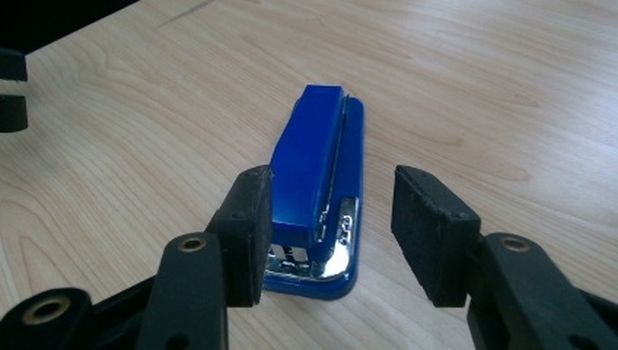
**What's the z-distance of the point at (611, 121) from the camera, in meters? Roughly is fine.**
In this image, the depth of the point at (611, 121) is roughly 0.20m.

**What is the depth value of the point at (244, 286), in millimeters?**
The depth of the point at (244, 286) is 76mm.

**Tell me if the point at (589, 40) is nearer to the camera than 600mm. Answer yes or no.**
Yes.

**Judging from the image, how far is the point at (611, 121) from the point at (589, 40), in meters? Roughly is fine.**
The segment joining the point at (611, 121) and the point at (589, 40) has a length of 0.09m.

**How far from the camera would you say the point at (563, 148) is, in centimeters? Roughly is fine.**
In this image, the depth of the point at (563, 148) is roughly 19cm.

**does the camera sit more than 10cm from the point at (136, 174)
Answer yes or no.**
Yes.

